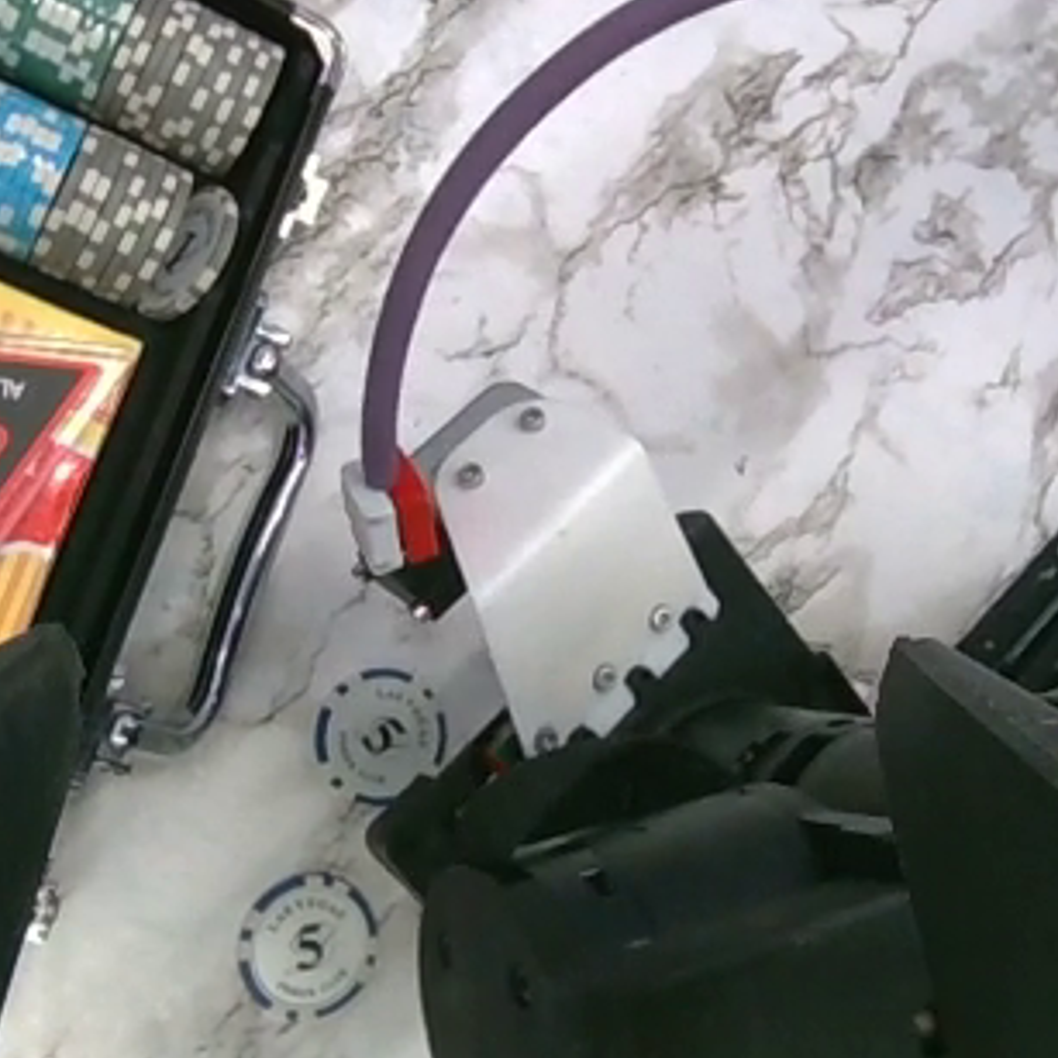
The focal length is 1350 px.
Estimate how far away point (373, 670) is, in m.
0.400
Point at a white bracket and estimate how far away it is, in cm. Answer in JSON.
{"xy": [580, 573], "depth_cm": 28.7}
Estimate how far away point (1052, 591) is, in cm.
52.0
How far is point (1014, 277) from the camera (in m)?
0.528
